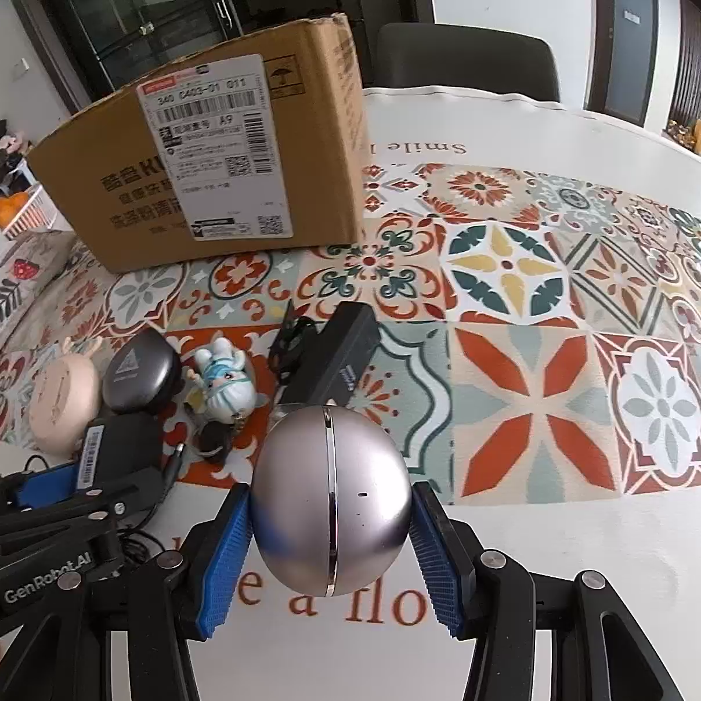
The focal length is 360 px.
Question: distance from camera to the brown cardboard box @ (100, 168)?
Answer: I'd estimate 16.6 centimetres.

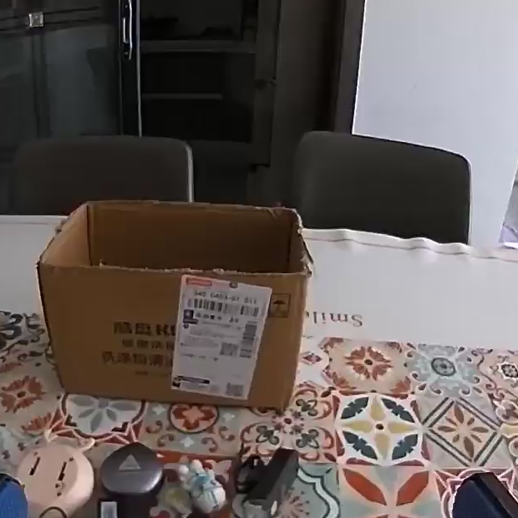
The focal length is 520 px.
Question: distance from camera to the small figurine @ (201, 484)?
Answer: I'd estimate 40.5 centimetres.

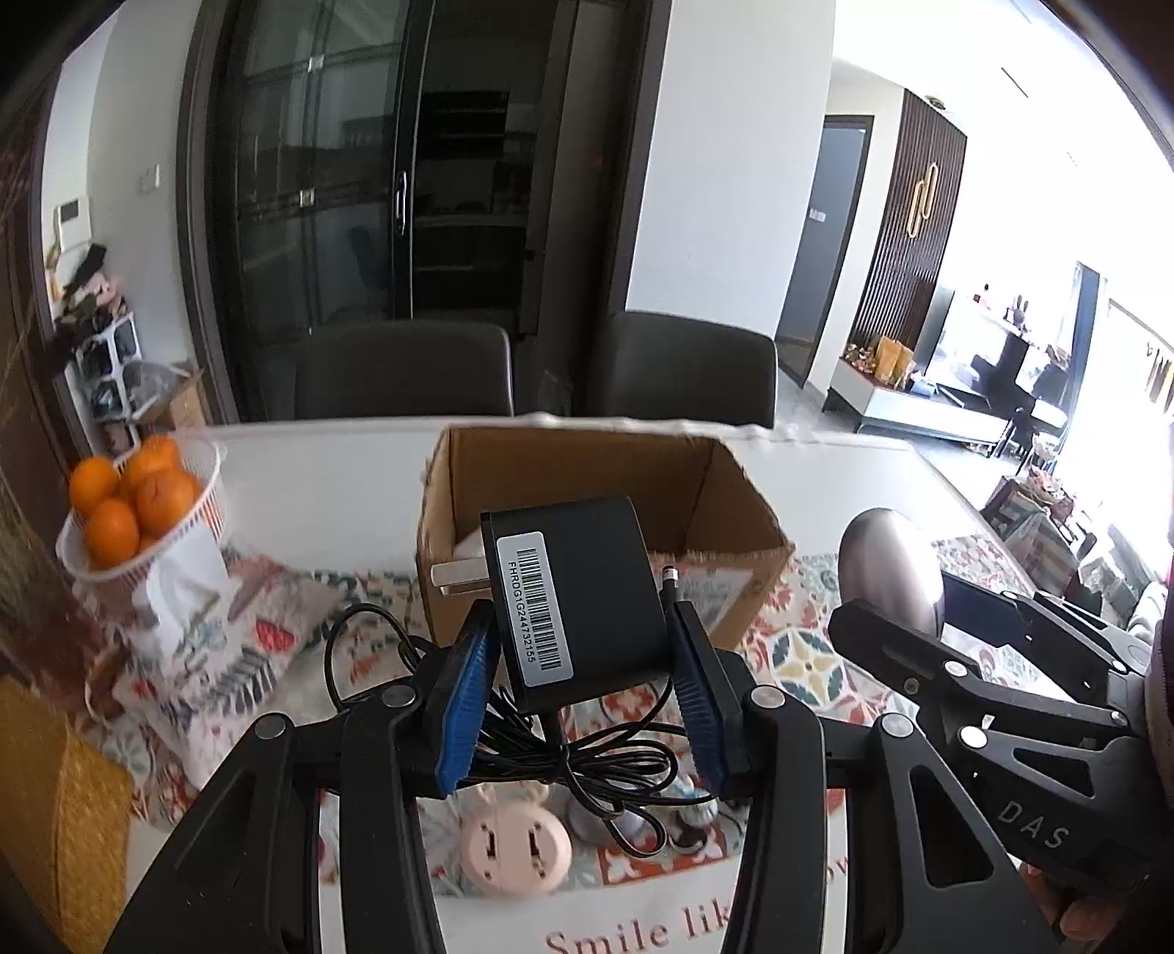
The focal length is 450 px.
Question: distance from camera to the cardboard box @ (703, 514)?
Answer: I'd estimate 41.1 centimetres.

